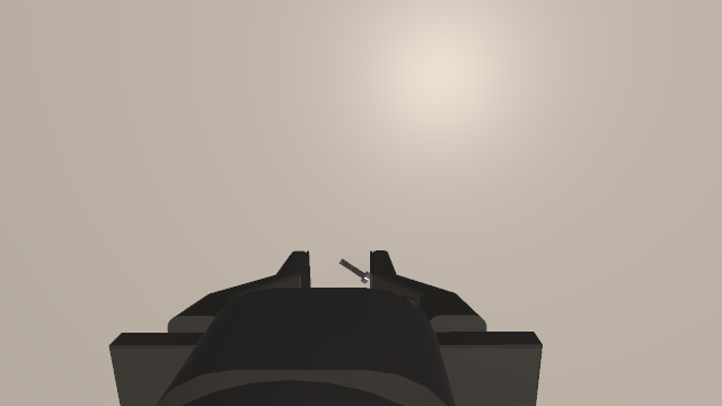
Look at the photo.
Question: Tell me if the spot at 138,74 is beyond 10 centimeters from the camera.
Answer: yes

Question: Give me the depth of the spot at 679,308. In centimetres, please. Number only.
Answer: 20.9

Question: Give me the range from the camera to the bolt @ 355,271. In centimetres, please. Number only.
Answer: 20.6

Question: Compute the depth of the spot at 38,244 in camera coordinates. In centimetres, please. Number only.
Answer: 21.3

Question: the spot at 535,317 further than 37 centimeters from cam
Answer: no

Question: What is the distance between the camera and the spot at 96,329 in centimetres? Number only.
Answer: 22.4

